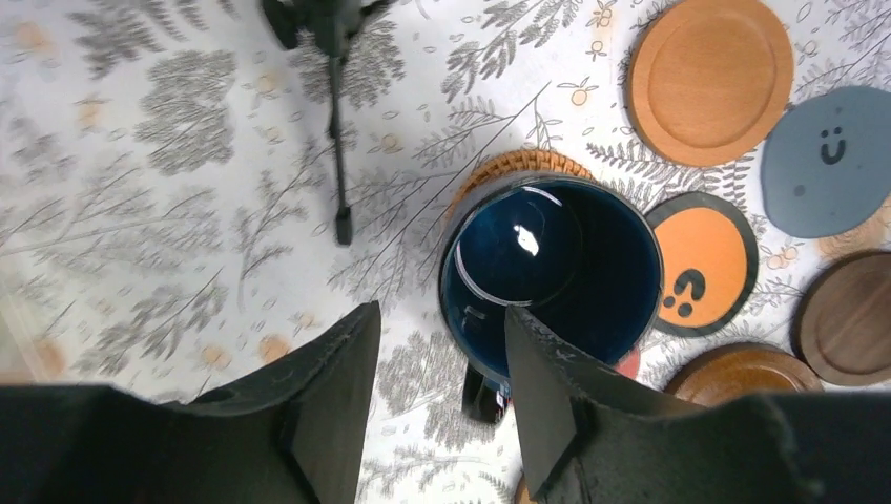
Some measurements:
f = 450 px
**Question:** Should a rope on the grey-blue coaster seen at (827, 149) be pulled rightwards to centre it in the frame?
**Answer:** No

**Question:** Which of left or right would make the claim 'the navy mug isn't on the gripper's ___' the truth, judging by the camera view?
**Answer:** Left

